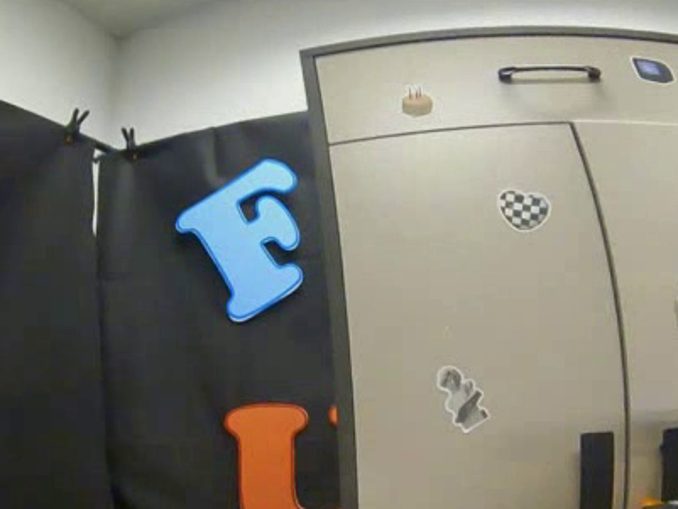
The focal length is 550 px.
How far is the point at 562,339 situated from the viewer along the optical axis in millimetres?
478

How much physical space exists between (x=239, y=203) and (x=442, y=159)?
64.0 centimetres

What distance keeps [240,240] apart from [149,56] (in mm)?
1043

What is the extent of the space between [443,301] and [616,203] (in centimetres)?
22.1

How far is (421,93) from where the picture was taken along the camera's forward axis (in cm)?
59.6

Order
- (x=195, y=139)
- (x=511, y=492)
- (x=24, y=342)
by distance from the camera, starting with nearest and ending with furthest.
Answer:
(x=511, y=492) < (x=24, y=342) < (x=195, y=139)

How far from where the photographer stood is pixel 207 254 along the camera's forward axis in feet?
3.594

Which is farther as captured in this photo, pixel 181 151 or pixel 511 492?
pixel 181 151

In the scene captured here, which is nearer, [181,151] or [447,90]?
[447,90]

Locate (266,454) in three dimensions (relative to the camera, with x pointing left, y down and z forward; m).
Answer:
(0.136, 0.430, 0.959)

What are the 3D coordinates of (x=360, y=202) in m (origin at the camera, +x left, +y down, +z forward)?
(-0.023, -0.062, 0.556)

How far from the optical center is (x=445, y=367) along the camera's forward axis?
1.607 ft

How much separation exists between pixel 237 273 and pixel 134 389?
1.132 ft

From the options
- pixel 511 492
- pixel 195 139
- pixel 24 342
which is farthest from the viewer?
pixel 195 139

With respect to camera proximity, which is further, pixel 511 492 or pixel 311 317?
pixel 311 317

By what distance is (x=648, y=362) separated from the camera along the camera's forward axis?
0.452 m

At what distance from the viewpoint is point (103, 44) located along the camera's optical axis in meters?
1.687

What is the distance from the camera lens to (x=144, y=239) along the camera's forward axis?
1118 mm

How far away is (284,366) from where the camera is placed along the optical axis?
101.3 centimetres

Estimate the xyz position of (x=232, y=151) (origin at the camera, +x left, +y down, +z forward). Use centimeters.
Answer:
(22.2, -26.5, 116.3)

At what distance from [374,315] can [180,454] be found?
2.241 ft

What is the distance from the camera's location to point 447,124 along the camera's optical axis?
22.86 inches

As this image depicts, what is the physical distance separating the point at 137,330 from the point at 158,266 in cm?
16.0
